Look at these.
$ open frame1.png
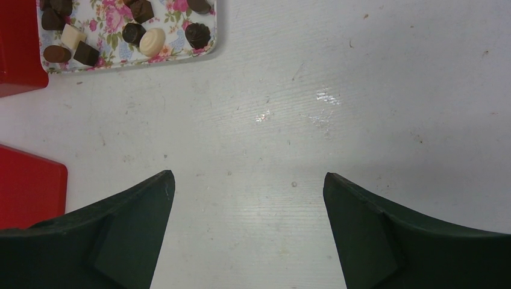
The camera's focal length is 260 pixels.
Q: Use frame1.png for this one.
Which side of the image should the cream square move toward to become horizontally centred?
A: right
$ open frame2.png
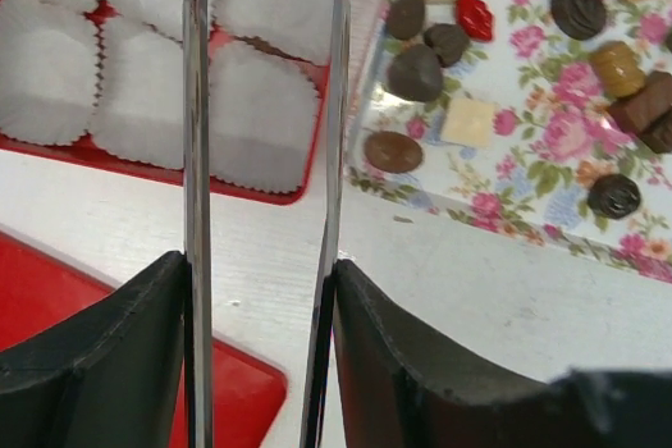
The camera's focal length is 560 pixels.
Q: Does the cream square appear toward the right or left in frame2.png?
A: right
